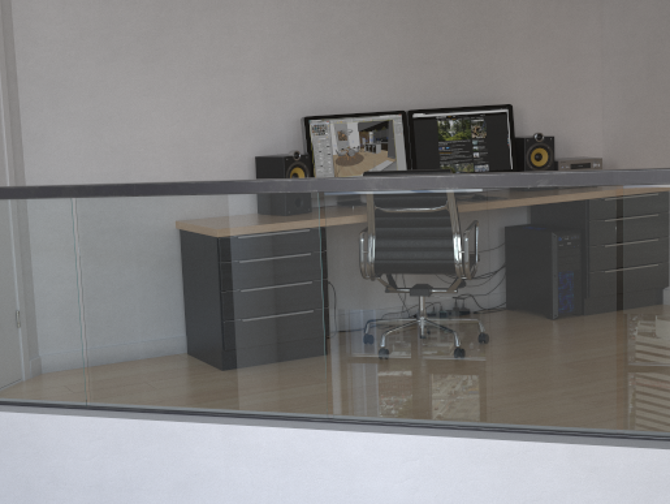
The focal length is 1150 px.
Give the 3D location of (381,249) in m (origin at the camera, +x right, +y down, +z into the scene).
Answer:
(0.16, -0.01, 4.11)

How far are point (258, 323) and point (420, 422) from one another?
695mm

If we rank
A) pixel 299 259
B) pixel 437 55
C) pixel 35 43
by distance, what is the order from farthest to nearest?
pixel 437 55
pixel 35 43
pixel 299 259

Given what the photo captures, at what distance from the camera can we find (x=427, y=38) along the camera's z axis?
705 centimetres

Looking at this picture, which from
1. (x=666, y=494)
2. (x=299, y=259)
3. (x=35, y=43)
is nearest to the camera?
(x=666, y=494)

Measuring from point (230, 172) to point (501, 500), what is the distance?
3.05 meters

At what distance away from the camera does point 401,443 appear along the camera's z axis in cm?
409

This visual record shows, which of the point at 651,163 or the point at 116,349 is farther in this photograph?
the point at 651,163

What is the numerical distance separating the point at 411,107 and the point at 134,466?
3375 millimetres

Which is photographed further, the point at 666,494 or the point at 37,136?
the point at 37,136

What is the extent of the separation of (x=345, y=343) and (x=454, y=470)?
1.94 feet

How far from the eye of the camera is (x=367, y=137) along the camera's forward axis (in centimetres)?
676

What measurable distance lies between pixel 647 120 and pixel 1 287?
4428mm

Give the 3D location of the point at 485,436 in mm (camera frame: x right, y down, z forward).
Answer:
(516, 637, 4026)

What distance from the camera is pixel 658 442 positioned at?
12.8 ft

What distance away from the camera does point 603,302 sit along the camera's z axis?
3.93 m

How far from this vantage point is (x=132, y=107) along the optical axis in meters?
6.19

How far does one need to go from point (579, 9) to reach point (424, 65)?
3.98ft

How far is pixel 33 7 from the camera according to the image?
232 inches

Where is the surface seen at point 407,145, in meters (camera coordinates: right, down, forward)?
(0.43, -0.63, 6.92)

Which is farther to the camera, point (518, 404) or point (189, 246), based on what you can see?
point (189, 246)

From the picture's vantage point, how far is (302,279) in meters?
4.21

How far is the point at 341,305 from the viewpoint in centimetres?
419
